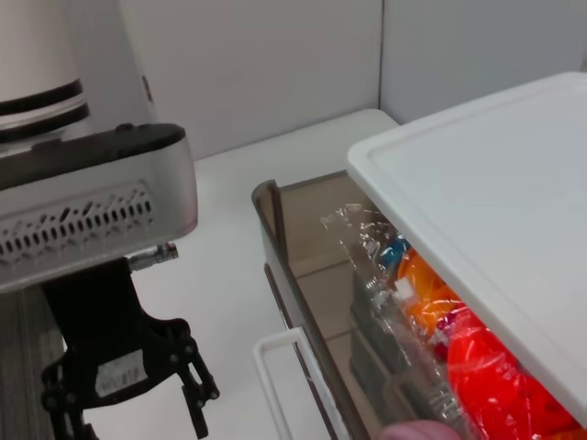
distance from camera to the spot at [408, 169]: 0.392 meters
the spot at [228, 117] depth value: 0.868 meters
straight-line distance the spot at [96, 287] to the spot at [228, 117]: 0.621 meters
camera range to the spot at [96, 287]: 0.275 meters
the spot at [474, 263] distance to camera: 0.321 meters
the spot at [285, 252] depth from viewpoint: 0.453 meters
